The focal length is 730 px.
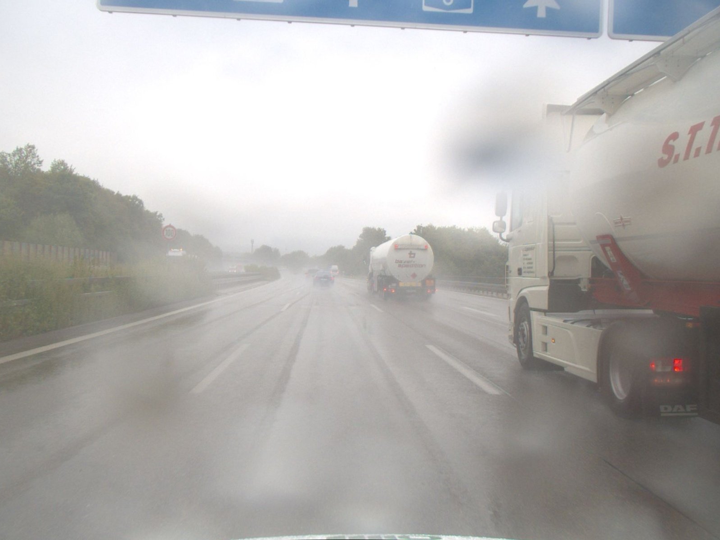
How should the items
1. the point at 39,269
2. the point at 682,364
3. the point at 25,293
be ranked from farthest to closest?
the point at 39,269, the point at 25,293, the point at 682,364

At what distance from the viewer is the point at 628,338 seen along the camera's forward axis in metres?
7.81

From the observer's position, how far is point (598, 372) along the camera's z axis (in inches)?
339

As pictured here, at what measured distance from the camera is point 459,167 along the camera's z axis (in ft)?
49.3

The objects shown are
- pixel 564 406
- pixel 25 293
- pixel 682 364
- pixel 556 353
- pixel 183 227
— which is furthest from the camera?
pixel 183 227

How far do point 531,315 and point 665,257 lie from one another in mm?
4133

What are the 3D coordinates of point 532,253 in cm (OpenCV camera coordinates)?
(272, -26, 1156)

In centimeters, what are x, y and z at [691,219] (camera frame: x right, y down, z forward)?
(302, -44, 669)

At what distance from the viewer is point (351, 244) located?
36093 mm

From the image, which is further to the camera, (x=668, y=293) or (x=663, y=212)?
(x=663, y=212)

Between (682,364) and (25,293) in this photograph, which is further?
(25,293)

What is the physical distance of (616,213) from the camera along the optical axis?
8.22 metres

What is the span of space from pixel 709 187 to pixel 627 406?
2.06 meters

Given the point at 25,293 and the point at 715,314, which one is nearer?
the point at 715,314

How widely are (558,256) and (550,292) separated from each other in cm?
55

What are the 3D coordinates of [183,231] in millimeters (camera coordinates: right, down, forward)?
(-8658, -1778, 35554)

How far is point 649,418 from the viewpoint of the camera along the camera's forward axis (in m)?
6.61

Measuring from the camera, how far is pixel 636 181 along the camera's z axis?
7501 millimetres

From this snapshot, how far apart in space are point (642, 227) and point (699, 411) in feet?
6.74

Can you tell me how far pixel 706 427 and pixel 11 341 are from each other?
12728 millimetres

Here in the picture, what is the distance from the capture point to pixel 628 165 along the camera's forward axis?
7807 mm

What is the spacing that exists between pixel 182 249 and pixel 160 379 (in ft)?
20.1

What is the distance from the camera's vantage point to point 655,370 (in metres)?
6.60
